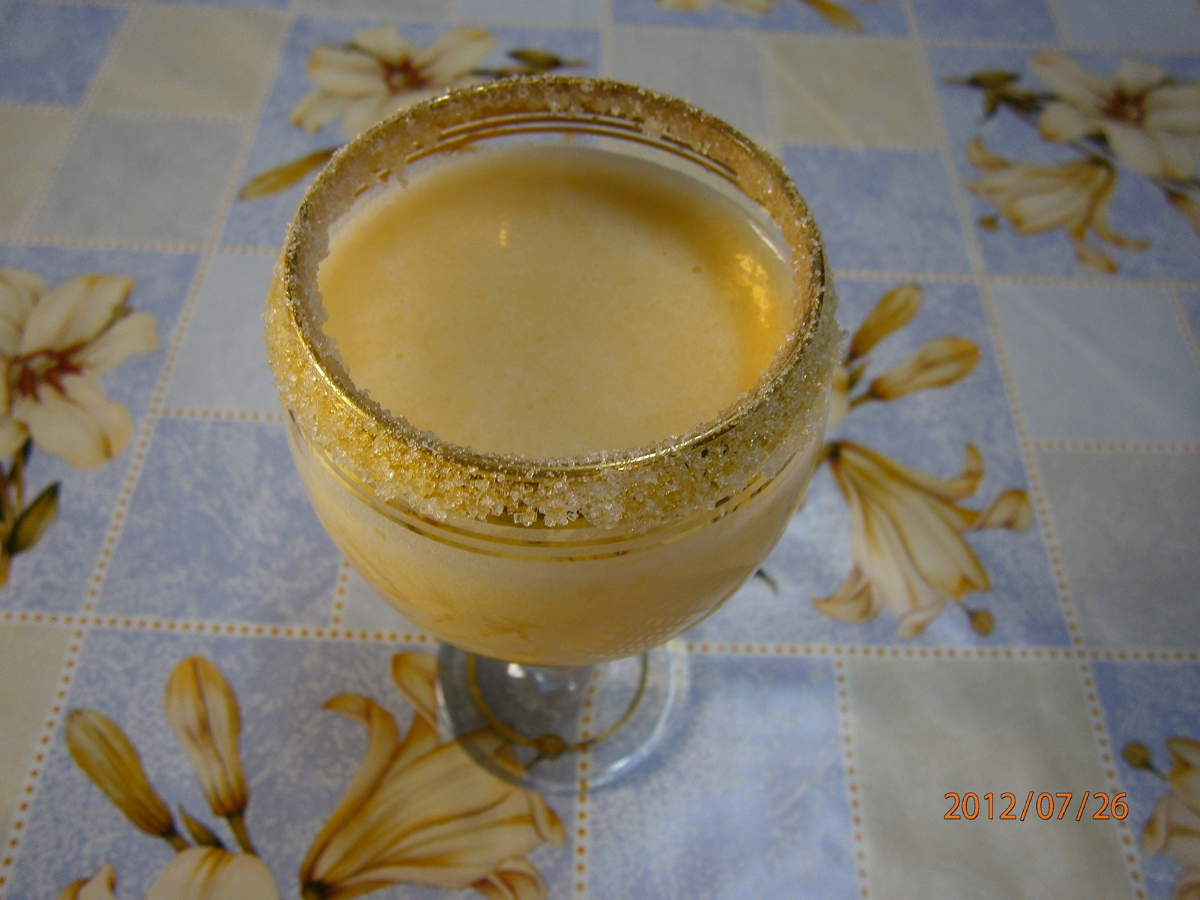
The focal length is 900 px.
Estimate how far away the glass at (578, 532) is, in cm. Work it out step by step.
Endpoints: (551, 75), (551, 793)
True size ≈ 11.6 cm
Size in the image = 793 − 75 = 718 px
Distance from the camera = focal length × true size / size in the image = 900 × 11.6 / 718 = 14.5 cm
